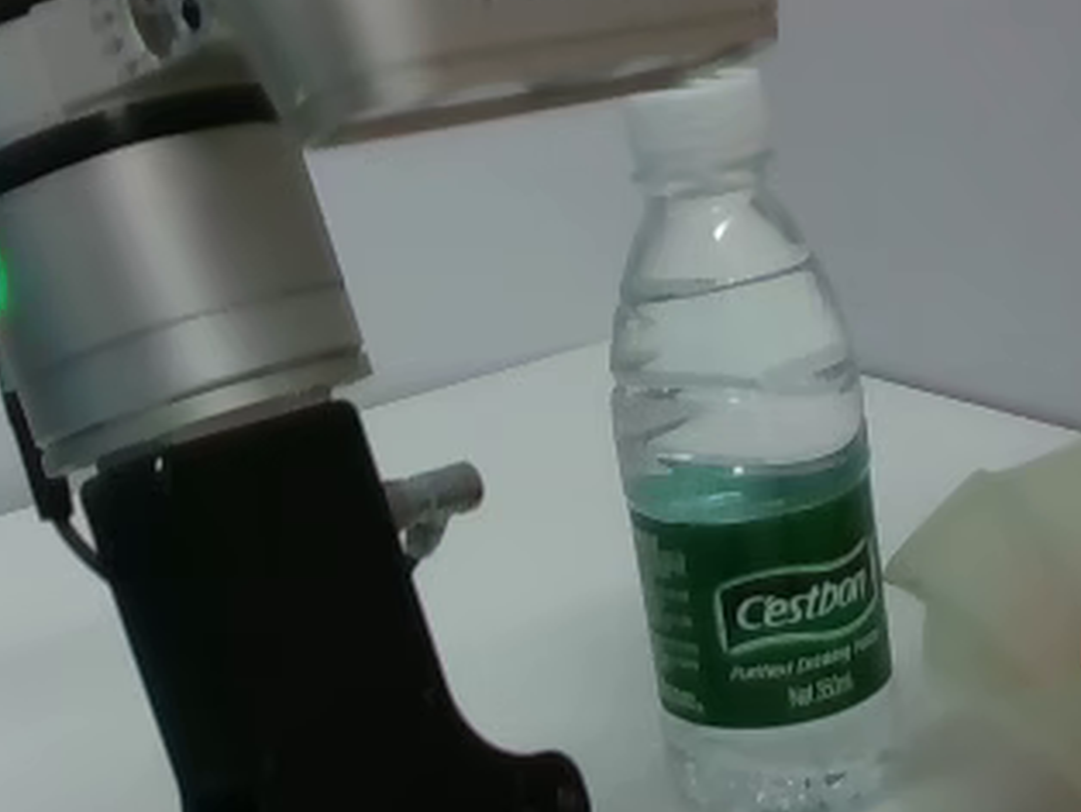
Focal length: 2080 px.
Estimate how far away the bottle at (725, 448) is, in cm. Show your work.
Real span ≈ 5.9 cm
Edge pixels: (617, 462), (866, 431)
Span in the image = √((866 − 617)² + (462 − 431)²) = 251 px
Distance = focal length × real span ÷ span in the image = 2080 × 5.9 ÷ 251 = 48.9 cm
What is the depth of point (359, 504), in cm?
32.7
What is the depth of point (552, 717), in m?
0.608
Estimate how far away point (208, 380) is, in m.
0.315
